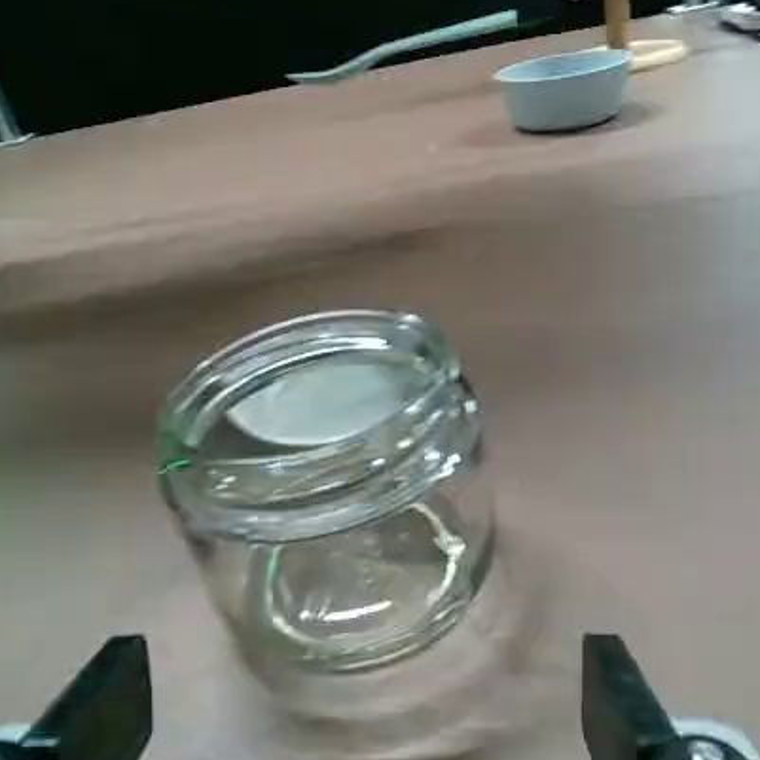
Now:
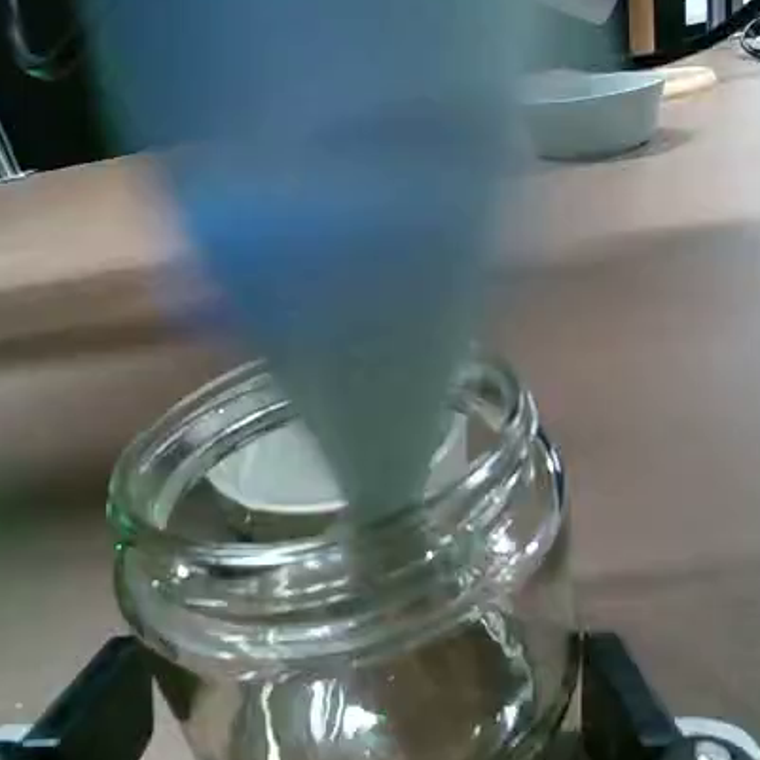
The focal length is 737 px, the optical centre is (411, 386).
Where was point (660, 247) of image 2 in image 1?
[614, 215]
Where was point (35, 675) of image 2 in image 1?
[110, 547]
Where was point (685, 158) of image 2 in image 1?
[651, 131]
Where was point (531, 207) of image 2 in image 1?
[506, 178]
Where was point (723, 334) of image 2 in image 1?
[655, 289]
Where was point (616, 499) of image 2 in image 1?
[555, 415]
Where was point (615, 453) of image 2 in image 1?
[557, 382]
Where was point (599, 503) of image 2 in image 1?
[542, 418]
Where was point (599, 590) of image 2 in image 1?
[536, 477]
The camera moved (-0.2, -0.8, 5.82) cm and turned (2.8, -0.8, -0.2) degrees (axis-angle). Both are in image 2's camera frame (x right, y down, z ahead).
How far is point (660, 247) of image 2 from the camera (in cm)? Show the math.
Match in image 1: (614, 215)
Lens distortion: small
With the camera's turn undone = (614, 215) rotated by (-2.8, 0.8, 0.2) degrees = (624, 253)
Disparity in x = 624 - 660 = -36 px
Pixels from centre = 624 - 411 = 213 px
Depth = (focal length · move right - pixels from centre · move ahead) / disparity = (737 · (-0.2) - 213 · 5.82) / (-36) = (-147.4 - 1239.66) / (-36) = -1387.06 / (-36) = 38.5 cm
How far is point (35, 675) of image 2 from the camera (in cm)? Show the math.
Match in image 1: (110, 547)
Lens distortion: small
With the camera's turn undone = (110, 547) rotated by (-2.8, 0.8, 0.2) degrees = (118, 583)
Disparity in y = 583 - 675 = -92 px
Pixels from centre = 583 - 386 = 197 px
Depth = (focal length · move down - pixels from centre · move ahead) / disparity = (737 · (-0.8) - 197 · 5.82) / (-92) = (-589.6 - 1146.54) / (-92) = -1736.14 / (-92) = 18.9 cm
